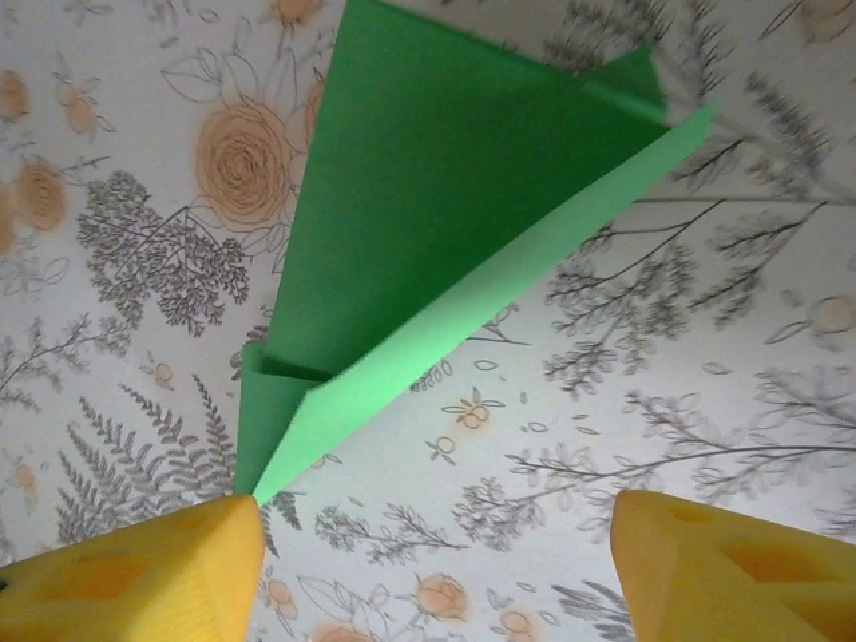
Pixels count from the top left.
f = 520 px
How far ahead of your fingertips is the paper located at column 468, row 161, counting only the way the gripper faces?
I'd say 8 cm.
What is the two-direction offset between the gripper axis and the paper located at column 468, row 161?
You'd move 1 cm to the right and 5 cm up.
